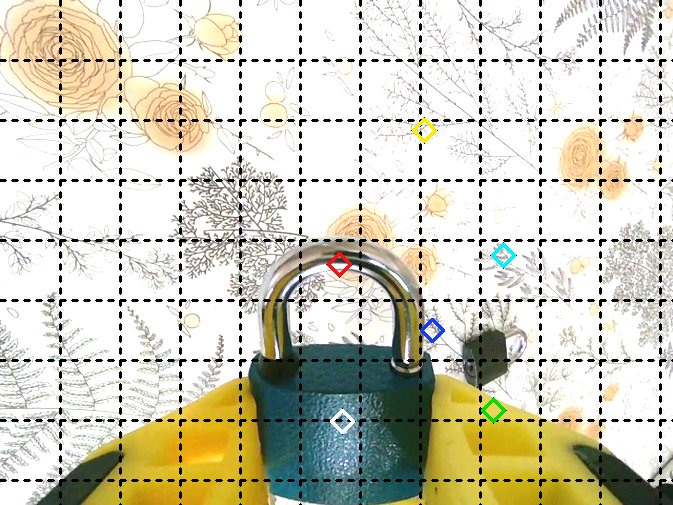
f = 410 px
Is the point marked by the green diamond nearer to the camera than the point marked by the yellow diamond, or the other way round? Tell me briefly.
Closer: the point marked by the green diamond
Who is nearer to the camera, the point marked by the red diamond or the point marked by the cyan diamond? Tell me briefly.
The point marked by the red diamond is in front.
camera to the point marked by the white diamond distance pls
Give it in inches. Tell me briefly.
3.1 inches from the camera.
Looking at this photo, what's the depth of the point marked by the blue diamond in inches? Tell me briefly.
Close to 10.0 inches.
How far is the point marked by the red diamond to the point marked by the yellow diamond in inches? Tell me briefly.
The distance is about 6.5 inches.
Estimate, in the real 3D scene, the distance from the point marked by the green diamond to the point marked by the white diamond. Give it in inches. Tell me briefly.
Estimated: 1.1 inches.
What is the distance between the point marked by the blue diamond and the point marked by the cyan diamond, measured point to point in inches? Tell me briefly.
It comes to 2.7 inches.
